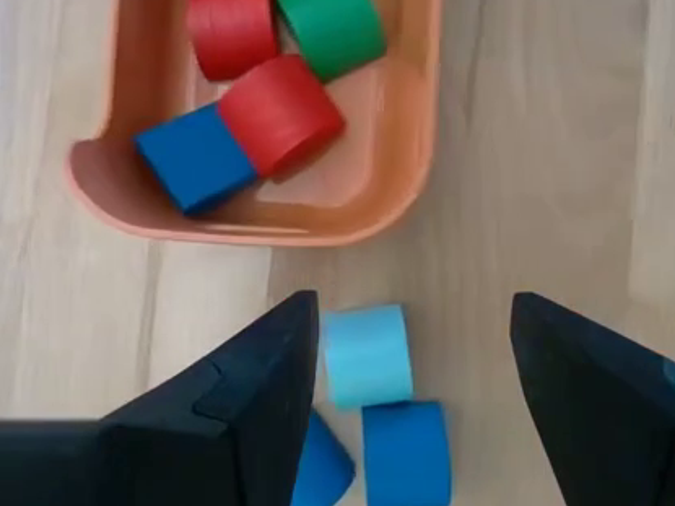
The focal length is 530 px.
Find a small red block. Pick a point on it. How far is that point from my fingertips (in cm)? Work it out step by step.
Where the fingertips would meet: at (414, 323), depth: about 11.0 cm
Small red block: at (280, 113), depth: about 17.6 cm
Forward = object depth - fingertip depth = 17.6 - 11.0 = 6.6 cm
Right of the fingertips: about -3.8 cm
Down from the fingertips: about -5.9 cm
Total distance = sqrt(forward^2 + right^2 + down^2) = sqrt(6.6^2 + (-3.8)^2 + (-5.9)^2) = 9.6 cm
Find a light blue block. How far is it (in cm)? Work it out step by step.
Position in the image: (363, 332)
Opposite edges: (360, 310), (373, 404)
Size in the image = sqrt((373 - 360)^2 + (404 - 310)^2) = 95 px
Actual size: about 3.3 cm
Depth = focal length * actual size / size in the image = 530 * 3.3 / 95 = 18.4 cm
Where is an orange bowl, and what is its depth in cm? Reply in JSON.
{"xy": [330, 204], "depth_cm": 20.2}
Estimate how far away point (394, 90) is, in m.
0.202
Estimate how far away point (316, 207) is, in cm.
20.2
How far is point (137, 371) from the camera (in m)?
0.200
